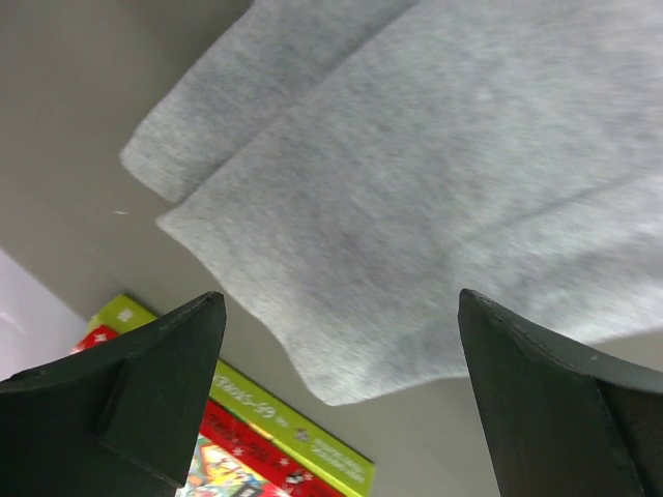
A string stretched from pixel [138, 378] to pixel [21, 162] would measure 19 centimeters.
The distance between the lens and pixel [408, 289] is 18 centimeters.
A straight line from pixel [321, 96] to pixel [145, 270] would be 15 centimeters long.
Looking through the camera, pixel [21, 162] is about 21 centimeters away.
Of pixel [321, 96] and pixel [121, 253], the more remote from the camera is pixel [121, 253].
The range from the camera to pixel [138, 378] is 9 centimeters.
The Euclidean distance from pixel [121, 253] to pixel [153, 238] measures 3 centimeters.
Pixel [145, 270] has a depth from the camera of 23 centimeters.
